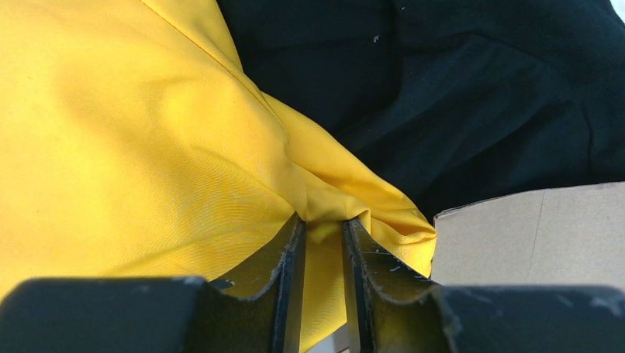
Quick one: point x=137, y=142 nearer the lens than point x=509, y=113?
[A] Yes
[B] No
[A] Yes

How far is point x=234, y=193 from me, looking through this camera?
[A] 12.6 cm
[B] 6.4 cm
[A] 12.6 cm

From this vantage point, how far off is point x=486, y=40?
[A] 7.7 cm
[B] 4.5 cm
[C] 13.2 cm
[C] 13.2 cm

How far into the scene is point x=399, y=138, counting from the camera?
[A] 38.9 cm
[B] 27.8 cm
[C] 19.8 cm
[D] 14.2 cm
[D] 14.2 cm

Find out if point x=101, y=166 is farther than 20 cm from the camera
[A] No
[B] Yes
[A] No

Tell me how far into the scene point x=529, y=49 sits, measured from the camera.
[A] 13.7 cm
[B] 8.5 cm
[A] 13.7 cm

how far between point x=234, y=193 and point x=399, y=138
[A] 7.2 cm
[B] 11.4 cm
[A] 7.2 cm

